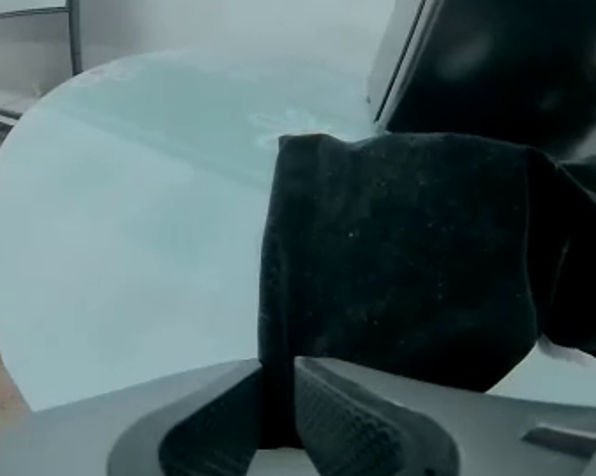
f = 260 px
1. How far is point 438,27 from me, looking through this camera? In millimeters, please. Roughly is fine. Say it as you would aloud.
One hundred ninety-five millimetres
2. How far is point 83,85 from me, looking through this camera? In millimeters, please. Roughly is fine. Say it as you would aloud.
Two hundred sixty-three millimetres
3. How far is point 258,80 from me, looking through this camera? In millimeters, please. Roughly is fine. Say it as you would aloud.
Four hundred seven millimetres
4. How far is point 126,180 from me, looking through this camera? In millimeters, please. Roughly is fine. Say it as you would aloud.
One hundred sixty-six millimetres
5. How far is point 210,30 from me, looking through this camera? In millimeters, please. Roughly is fine. Say it as you would aloud.
Seven hundred six millimetres
